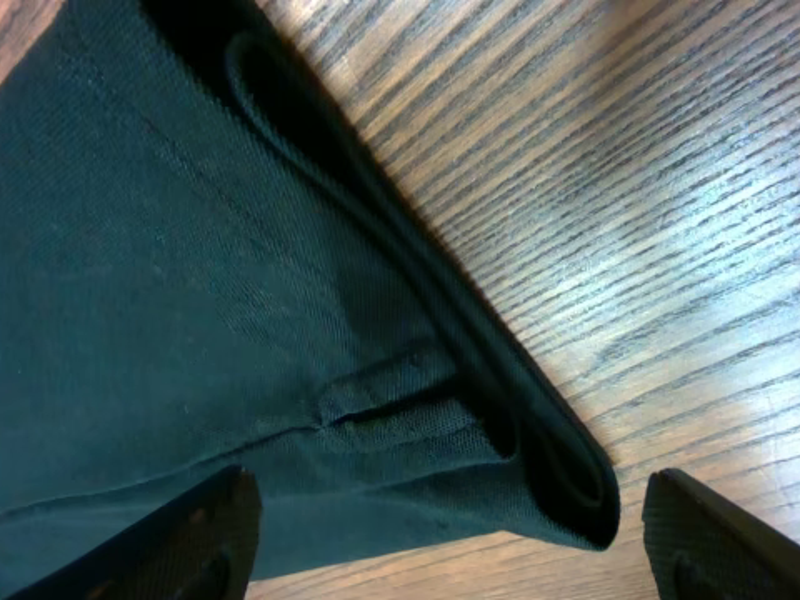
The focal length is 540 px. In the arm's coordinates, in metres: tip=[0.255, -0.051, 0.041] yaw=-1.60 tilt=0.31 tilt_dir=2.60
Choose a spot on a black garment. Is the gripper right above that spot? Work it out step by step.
Black garment: pixel (200, 310)
Where the gripper would land: (482, 315)
Offset right in the image ≈ -0.072 m
Offset up in the image ≈ -0.005 m
Image right, in the arm's axes = (cos(yaw), sin(yaw)) = (cos(-1.60), sin(-1.60)) = (-0.029, -1.000)
Image up, in the arm's axes = (-sin(yaw), cos(yaw)) = (1.000, -0.029)
Move = offset right · image right + offset up · image up = -0.072 · (-0.029, -1.000) + (-0.005) · (1.000, -0.029) = (-0.003, 0.072) m
Goal = tip + move = (0.255, -0.051) + (-0.003, 0.072) = (0.252, 0.021) m
Length of the move = √((-0.003)² + 0.072²) = 0.072 m
Lined up (within 0.02 m)? 0.072 ≥ 0.02, so no
